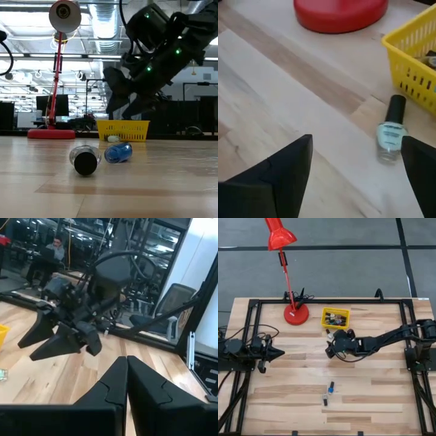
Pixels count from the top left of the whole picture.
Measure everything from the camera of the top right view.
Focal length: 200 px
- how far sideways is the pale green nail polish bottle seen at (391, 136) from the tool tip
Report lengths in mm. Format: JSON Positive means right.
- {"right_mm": 33}
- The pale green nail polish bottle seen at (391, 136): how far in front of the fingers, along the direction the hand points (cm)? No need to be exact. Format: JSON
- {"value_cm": 5}
